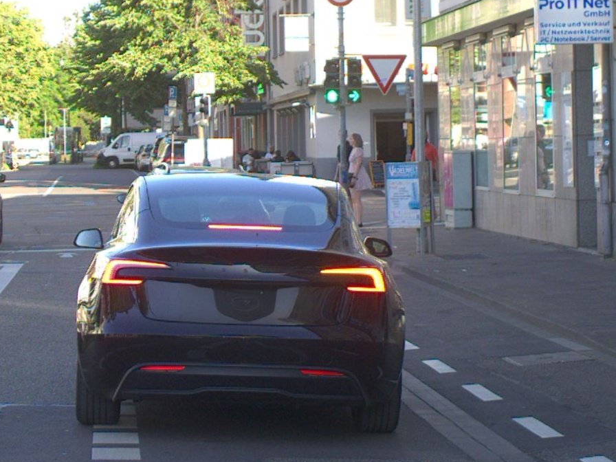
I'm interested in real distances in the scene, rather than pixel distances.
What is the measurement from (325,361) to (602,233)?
20.0 meters

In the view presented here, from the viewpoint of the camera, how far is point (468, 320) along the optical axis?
22159mm

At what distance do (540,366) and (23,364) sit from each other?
3864 mm

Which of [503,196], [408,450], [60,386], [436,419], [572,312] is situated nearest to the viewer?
[408,450]

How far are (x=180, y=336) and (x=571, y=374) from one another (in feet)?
17.0

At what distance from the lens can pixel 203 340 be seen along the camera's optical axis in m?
12.3

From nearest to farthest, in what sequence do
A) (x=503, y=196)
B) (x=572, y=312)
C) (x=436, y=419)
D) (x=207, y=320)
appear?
1. (x=207, y=320)
2. (x=436, y=419)
3. (x=572, y=312)
4. (x=503, y=196)

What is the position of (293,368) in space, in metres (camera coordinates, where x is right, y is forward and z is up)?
(-0.07, 12.26, -0.71)

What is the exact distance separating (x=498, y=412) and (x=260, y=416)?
2.86 metres

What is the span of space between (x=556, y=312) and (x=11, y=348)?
16.9 feet

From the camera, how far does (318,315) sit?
1202 centimetres

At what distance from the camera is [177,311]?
12.3m

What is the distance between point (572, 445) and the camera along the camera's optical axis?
1315 centimetres

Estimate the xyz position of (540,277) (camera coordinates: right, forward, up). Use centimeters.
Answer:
(269, 2751, -53)

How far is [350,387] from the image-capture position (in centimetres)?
1225

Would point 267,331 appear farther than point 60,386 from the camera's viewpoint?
No

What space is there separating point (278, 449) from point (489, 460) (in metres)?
1.13

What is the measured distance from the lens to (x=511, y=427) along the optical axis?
13.8 metres

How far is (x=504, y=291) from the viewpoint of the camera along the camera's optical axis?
24905 mm

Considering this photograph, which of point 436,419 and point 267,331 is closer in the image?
point 267,331

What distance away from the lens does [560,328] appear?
67.3ft

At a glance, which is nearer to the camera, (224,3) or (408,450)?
(408,450)

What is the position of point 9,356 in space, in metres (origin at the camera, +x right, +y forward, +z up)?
(-2.35, 18.48, -0.98)
